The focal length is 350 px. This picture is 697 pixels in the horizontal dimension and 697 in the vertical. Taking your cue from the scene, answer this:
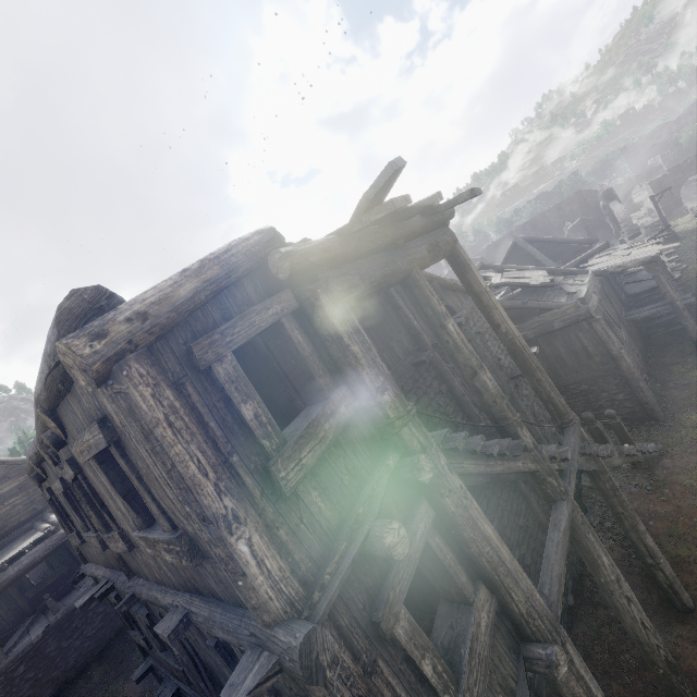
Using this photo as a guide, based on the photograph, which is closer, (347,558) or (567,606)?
(347,558)

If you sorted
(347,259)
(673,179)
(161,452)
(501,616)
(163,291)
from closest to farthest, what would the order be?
1. (161,452)
2. (163,291)
3. (501,616)
4. (347,259)
5. (673,179)

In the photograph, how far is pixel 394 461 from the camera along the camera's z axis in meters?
3.91

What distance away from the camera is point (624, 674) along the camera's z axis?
745 centimetres

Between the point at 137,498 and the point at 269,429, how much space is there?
5.77ft

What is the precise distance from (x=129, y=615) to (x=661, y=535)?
13.7 m

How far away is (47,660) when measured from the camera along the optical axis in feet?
43.2

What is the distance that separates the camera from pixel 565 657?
404cm

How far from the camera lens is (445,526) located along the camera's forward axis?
13.8ft

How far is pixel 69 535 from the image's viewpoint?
8.10 metres

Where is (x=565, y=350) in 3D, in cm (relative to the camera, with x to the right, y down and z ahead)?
(915, 7, 1467)

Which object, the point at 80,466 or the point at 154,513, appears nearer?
the point at 154,513

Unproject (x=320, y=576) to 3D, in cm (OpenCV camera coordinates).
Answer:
(-23, 187, 286)

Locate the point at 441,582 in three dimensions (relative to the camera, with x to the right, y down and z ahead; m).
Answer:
(1.07, 2.68, 4.00)

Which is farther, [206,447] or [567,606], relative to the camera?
[567,606]

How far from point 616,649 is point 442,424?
631 centimetres

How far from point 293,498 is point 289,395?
227 cm

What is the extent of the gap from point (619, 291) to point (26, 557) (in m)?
30.6

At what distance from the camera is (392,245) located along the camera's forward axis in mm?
5629

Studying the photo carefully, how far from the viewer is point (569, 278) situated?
17.3 m

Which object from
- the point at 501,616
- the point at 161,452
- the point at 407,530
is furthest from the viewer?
the point at 501,616

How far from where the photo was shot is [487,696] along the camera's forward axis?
3529 mm

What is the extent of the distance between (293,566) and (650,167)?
93.5 meters
